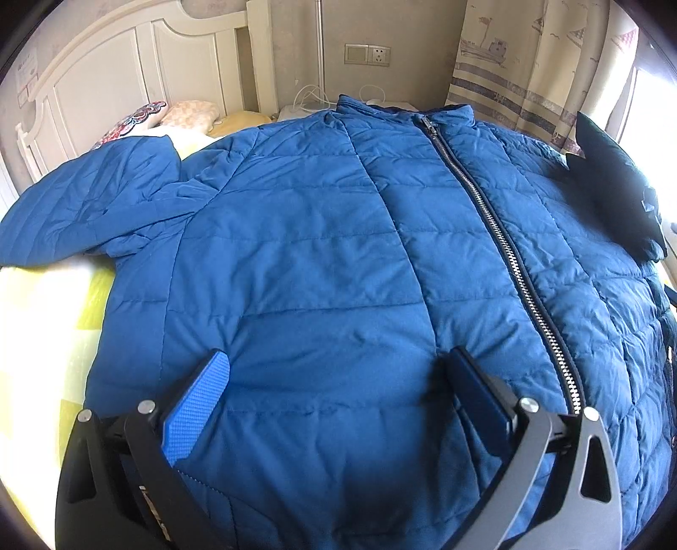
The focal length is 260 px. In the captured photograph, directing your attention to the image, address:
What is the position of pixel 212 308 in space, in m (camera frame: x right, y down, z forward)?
(-0.064, 0.014, 0.124)

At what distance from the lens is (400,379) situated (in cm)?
10.3

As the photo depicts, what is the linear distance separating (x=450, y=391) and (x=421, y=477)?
0.041 m

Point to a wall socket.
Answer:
(366, 54)

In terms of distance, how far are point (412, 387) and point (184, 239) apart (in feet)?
0.525

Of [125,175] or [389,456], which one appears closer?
[389,456]

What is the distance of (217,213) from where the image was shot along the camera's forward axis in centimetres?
16.9

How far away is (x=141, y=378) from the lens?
0.316 ft

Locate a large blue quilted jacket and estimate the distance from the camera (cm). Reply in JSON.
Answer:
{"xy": [322, 262], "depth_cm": 14.2}

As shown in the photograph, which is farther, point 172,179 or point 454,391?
point 172,179

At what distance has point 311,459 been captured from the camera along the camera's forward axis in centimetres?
8.5

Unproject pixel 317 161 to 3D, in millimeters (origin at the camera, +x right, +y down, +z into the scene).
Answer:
(-16, -102, 209)

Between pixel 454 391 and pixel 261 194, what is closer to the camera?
pixel 454 391

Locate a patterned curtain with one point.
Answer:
(529, 72)

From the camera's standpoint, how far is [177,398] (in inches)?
2.74

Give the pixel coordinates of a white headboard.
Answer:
(127,72)

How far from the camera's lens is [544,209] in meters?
0.174

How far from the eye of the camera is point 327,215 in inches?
6.57

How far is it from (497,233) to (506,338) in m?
0.085

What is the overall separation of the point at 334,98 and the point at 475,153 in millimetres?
860

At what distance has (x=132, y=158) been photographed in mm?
163
